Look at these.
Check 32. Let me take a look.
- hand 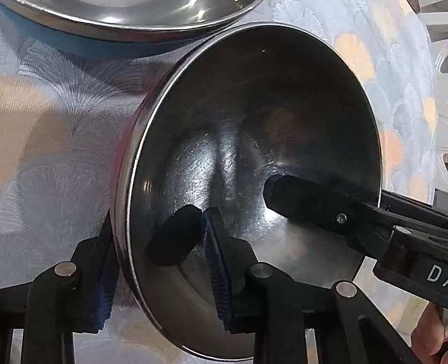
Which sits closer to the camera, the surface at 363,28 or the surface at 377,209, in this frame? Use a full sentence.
When the surface at 363,28 and the surface at 377,209 are compared by distance to the camera, the closer is the surface at 377,209.

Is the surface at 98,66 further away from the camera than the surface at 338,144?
nope

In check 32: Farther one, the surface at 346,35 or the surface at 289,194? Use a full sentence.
Of the pair the surface at 346,35 and the surface at 289,194, the one farther out is the surface at 346,35.

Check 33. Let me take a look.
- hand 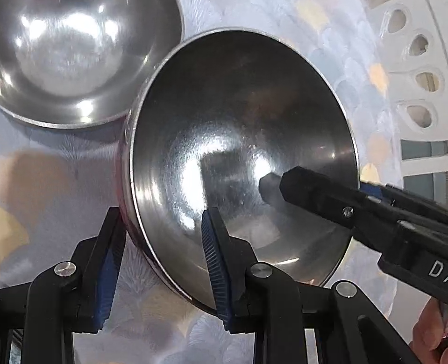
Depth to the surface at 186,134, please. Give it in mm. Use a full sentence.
The estimated depth of the surface at 186,134 from the camera is 136 millimeters.

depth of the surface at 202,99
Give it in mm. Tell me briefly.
The surface at 202,99 is at a depth of 131 millimeters.

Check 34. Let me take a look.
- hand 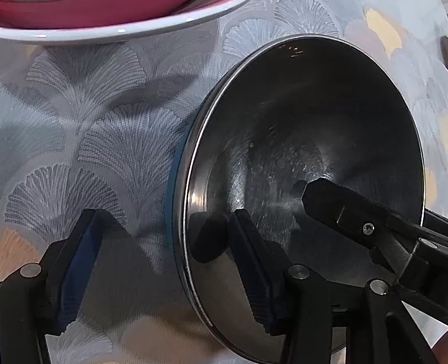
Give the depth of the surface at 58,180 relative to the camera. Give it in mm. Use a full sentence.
The picture puts the surface at 58,180 at a depth of 106 millimeters.

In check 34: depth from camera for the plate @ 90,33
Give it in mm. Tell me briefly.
The plate @ 90,33 sits 45 millimeters from the camera.

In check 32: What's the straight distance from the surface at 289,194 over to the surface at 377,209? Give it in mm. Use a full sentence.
The estimated distance from the surface at 377,209 to the surface at 289,194 is 42 millimeters.

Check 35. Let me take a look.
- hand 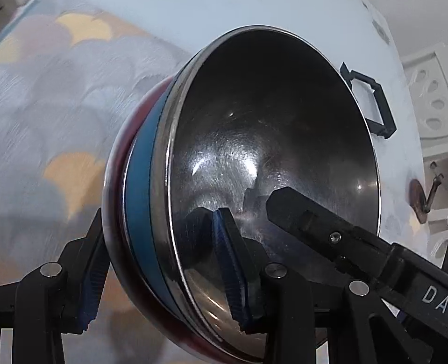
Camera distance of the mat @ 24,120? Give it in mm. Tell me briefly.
From the lens, the mat @ 24,120 is about 165 millimeters away.

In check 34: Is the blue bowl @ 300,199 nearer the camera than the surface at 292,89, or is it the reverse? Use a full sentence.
Depth-wise, of the blue bowl @ 300,199 and the surface at 292,89, the nearer is the surface at 292,89.

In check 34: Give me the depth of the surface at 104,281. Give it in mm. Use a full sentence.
In camera coordinates, the surface at 104,281 has a depth of 115 millimeters.

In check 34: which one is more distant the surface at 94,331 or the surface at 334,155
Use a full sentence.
Measured from the camera, the farther of the surface at 94,331 and the surface at 334,155 is the surface at 334,155.

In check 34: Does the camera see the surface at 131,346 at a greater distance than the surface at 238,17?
nope

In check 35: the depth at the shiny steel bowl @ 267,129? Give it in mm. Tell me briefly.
The shiny steel bowl @ 267,129 sits 156 millimeters from the camera.

